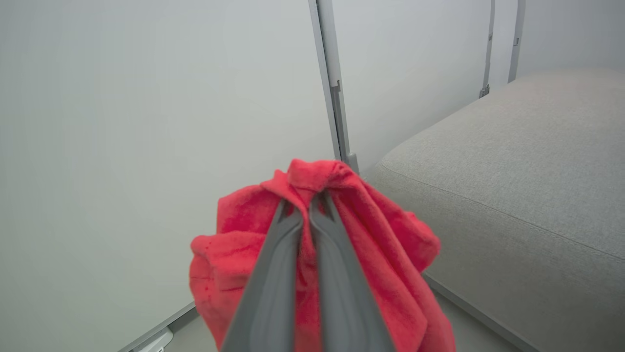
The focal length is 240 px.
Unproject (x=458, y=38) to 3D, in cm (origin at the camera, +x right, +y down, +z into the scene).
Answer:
(66.4, -59.0, 106.2)

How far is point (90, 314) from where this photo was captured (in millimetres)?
512

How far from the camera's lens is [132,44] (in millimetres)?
437

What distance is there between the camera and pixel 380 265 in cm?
9.5

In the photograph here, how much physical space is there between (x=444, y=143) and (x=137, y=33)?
0.68 metres

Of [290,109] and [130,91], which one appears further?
[290,109]

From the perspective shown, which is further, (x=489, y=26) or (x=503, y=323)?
(x=489, y=26)

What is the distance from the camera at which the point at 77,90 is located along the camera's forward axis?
1.341ft

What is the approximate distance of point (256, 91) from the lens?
1.993 feet

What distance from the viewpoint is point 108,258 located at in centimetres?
50.8

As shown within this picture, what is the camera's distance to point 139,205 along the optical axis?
0.52 metres

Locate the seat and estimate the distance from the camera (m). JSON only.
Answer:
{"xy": [513, 171], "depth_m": 0.412}

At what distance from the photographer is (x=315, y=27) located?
65.5 cm

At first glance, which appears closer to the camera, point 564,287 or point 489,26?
point 564,287

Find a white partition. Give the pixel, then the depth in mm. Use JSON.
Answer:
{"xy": [146, 97], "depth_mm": 474}

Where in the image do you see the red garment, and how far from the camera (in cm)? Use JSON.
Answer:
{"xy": [234, 254], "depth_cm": 9.9}

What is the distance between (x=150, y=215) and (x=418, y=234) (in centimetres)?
60.0

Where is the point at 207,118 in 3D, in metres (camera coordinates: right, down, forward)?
(-0.245, -0.116, 0.555)

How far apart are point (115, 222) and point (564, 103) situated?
1098mm

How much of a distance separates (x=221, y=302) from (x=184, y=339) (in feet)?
2.48
